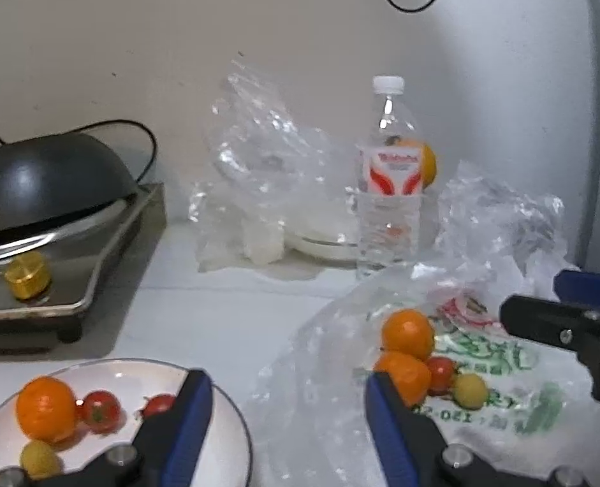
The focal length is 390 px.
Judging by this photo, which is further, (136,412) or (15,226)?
(15,226)

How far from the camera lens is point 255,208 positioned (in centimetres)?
42.3

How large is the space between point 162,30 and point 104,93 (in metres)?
0.152

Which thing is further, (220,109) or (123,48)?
(123,48)

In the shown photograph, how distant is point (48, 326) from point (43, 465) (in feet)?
0.540

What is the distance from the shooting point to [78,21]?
1.794 ft

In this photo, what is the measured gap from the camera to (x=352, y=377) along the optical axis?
27.1 centimetres

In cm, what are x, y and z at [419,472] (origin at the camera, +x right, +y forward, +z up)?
(2.6, 6.9, -4.7)

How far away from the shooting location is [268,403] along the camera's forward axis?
0.241m

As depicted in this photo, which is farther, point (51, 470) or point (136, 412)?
point (136, 412)

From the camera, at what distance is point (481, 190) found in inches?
13.78

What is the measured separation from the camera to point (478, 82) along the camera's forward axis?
0.684 m

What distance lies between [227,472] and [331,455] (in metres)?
0.059

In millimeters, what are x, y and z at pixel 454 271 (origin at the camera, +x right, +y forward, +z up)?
(132, 314, -21)

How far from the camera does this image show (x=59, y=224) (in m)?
0.379

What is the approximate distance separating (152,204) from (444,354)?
0.548m

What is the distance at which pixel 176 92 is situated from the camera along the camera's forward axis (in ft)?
2.054

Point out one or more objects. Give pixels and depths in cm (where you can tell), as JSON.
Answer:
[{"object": "flat clear plastic bag", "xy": [319, 484]}, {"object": "yellow fruit", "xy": [469, 390], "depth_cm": 23.7}, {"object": "red tomato", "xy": [440, 374], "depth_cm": 25.1}, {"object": "water bottle", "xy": [389, 185]}, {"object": "stove", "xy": [34, 255], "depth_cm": 26.6}]
